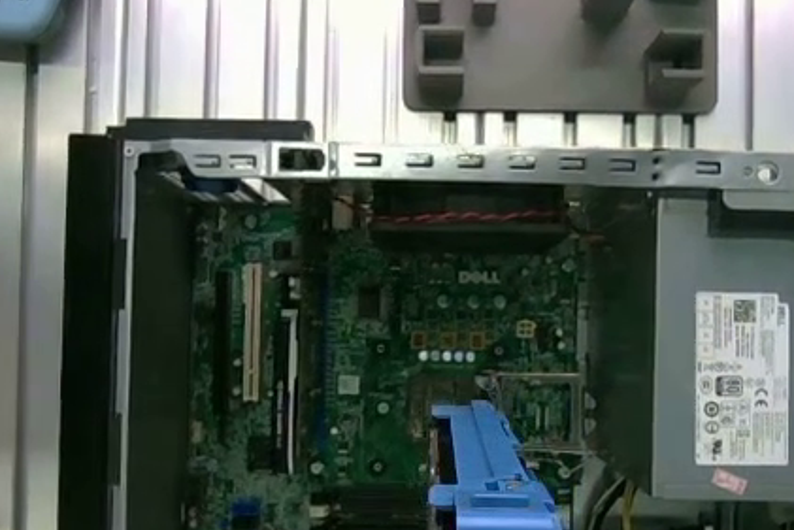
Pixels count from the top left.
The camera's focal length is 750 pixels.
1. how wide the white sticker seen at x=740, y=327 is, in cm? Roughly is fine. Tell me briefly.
For the white sticker seen at x=740, y=327, the width is 4 centimetres.
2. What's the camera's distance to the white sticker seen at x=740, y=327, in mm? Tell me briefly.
The white sticker seen at x=740, y=327 lies at roughly 338 millimetres from the camera.
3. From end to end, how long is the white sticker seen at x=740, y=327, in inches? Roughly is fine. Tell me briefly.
Taking its longest dimension, the white sticker seen at x=740, y=327 measures about 3 inches.
